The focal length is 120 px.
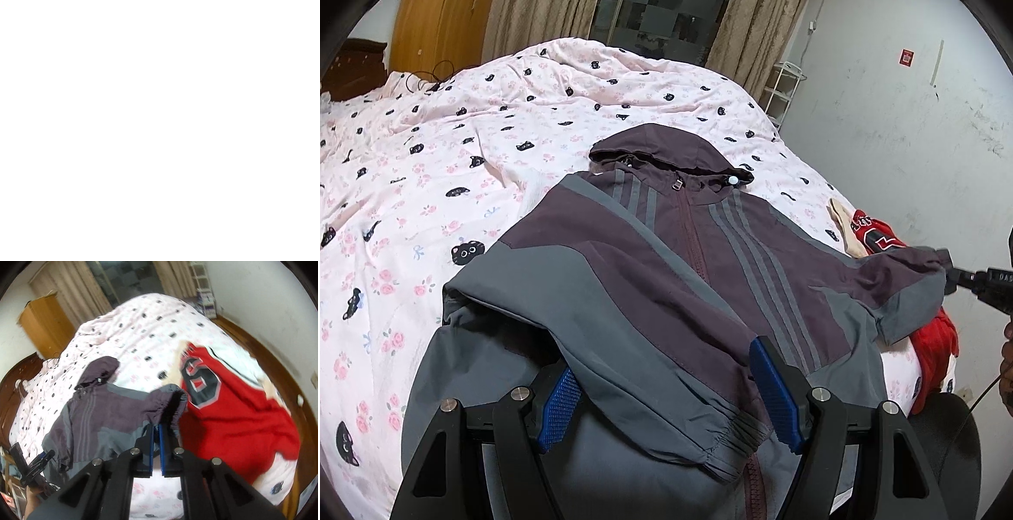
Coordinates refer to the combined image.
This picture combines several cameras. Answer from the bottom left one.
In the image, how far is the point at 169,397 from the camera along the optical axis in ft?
0.400

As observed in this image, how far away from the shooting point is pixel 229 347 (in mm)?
247

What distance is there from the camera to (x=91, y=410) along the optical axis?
327 mm

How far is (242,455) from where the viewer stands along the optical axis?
5.29 inches

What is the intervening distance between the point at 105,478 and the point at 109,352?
62.6cm

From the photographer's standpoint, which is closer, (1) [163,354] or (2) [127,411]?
(2) [127,411]

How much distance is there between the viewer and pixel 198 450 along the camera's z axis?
0.178 meters

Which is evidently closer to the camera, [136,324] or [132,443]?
[132,443]

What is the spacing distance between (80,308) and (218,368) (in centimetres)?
233.4

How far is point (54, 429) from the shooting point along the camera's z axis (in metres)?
0.322

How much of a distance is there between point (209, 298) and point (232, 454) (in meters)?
2.026

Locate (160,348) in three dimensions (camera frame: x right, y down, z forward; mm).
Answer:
(16, -167, 419)

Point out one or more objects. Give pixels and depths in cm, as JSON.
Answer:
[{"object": "jersey", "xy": [228, 412], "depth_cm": 17.5}]

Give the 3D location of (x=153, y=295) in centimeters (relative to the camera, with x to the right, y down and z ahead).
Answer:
(-1.6, -71.3, 65.6)

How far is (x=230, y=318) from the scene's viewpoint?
1162 mm

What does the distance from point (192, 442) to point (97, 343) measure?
2.885 feet

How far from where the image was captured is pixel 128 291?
142.6 centimetres

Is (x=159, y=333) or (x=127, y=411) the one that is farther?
(x=159, y=333)
